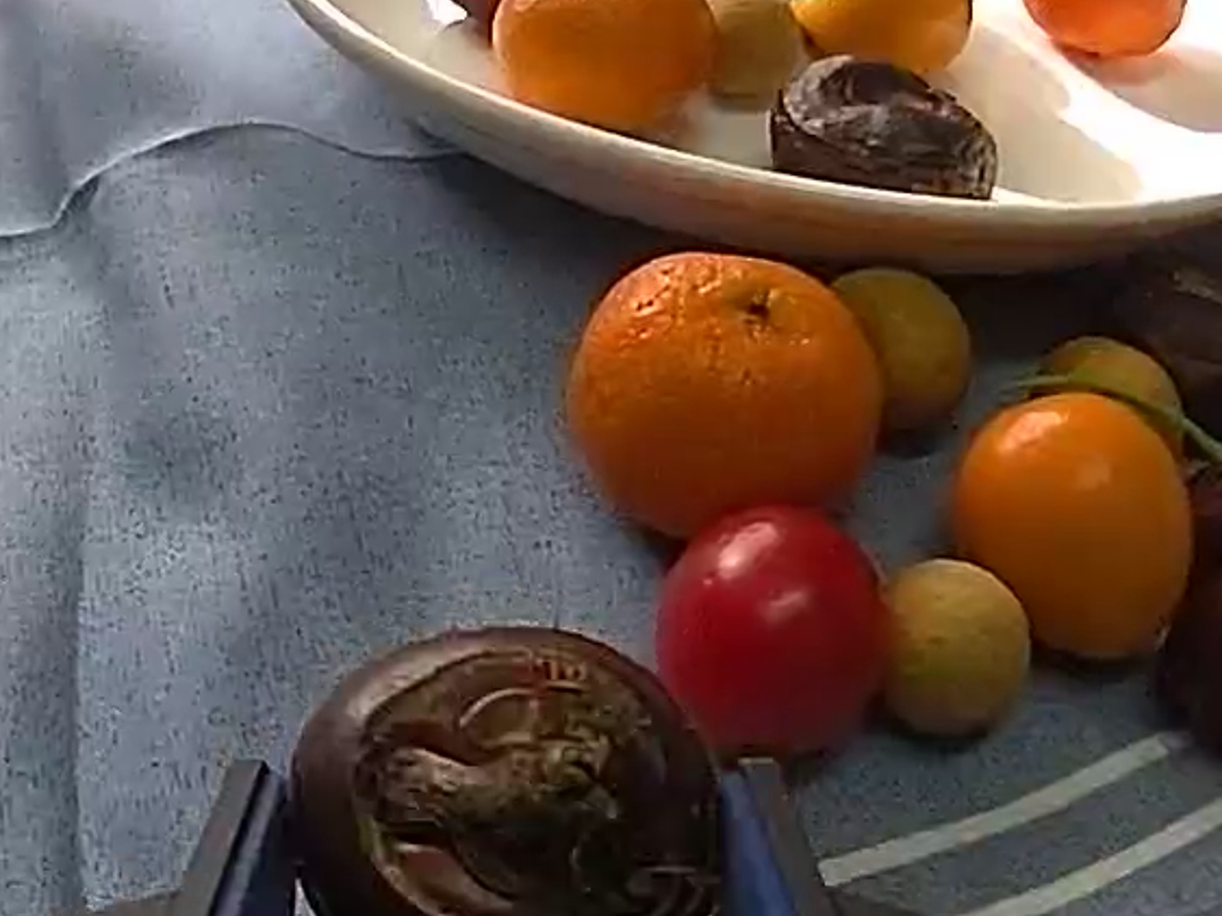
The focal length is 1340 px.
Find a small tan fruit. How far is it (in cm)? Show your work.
Location: (951, 628)
Edges: (952, 739), (960, 561)
Apparent span = √((960 - 952)² + (739 - 561)²) = 178 px
Actual span ≈ 2.4 cm
Depth = focal length × actual span / apparent span = 1340 × 2.4 / 178 = 18.1 cm
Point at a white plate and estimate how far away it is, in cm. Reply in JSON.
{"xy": [1110, 159], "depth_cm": 26.7}
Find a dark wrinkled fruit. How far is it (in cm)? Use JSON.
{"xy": [506, 795], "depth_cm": 11.0}
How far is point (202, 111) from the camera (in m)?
0.255
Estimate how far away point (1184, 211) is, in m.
0.208
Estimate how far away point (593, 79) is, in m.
0.242
